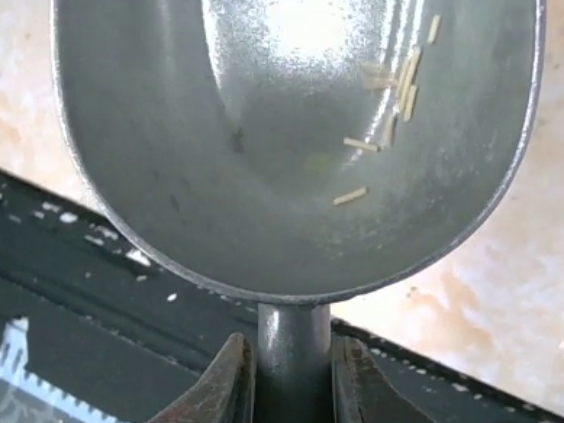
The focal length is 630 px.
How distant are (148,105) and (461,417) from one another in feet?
0.979

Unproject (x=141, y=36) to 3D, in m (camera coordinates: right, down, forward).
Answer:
(-0.029, -0.037, 0.137)

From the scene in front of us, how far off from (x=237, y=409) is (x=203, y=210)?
43mm

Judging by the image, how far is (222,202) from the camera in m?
0.135

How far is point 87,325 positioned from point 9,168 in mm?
128

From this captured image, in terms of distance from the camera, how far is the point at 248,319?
0.402 meters

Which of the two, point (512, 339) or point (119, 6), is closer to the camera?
point (119, 6)

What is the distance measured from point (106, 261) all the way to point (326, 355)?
0.334 meters

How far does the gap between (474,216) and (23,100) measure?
1.363 ft

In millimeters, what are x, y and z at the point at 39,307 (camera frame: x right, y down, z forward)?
(-167, 67, 440)

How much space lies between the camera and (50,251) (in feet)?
1.461

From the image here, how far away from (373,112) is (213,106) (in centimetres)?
3.6

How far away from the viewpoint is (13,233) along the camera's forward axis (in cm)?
45.5

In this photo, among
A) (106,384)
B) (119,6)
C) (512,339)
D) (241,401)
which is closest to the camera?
(241,401)

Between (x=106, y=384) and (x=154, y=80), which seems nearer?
(x=154, y=80)

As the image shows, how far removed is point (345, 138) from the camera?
14.3cm

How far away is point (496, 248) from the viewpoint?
1.187 ft

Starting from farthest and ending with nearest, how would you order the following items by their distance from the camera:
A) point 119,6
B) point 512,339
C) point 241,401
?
point 512,339 > point 119,6 > point 241,401

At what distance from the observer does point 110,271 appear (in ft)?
1.415

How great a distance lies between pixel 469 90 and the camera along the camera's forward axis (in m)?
0.133

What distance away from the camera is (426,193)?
0.426 feet

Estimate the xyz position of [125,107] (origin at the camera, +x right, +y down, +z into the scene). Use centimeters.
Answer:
(-3.1, -2.1, 13.0)

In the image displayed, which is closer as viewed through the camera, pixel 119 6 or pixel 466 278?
pixel 119 6
